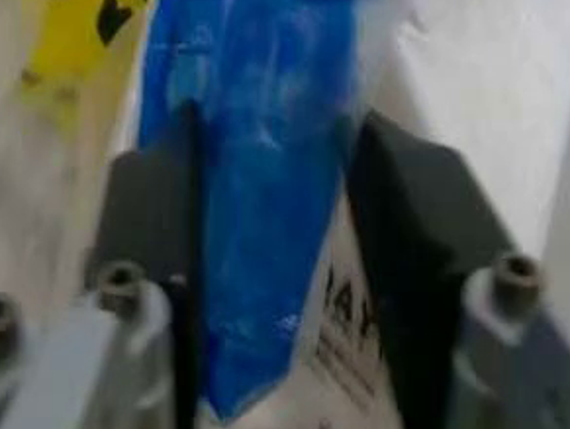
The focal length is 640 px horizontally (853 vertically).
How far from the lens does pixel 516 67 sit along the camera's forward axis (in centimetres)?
24.3

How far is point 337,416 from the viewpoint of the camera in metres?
0.304

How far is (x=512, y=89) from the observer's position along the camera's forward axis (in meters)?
0.243

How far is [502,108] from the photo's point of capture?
242 millimetres

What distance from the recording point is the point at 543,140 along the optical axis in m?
0.242

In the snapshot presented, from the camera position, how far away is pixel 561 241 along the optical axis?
12.46 inches

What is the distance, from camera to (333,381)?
0.304 meters

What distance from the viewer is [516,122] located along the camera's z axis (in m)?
0.242

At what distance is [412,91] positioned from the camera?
0.244 m
